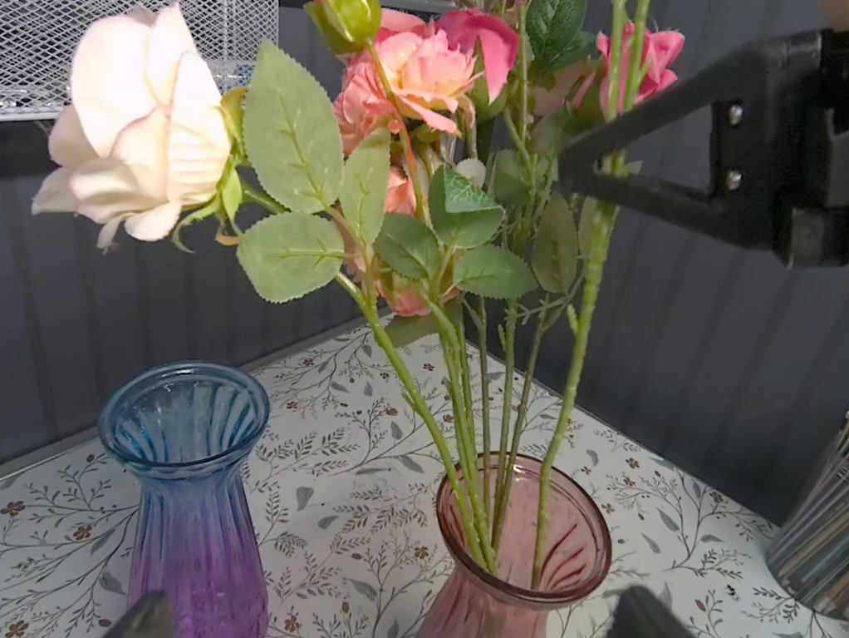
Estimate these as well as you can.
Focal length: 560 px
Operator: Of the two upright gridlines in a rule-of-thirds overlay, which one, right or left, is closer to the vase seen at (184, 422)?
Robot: left
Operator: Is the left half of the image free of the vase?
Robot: no
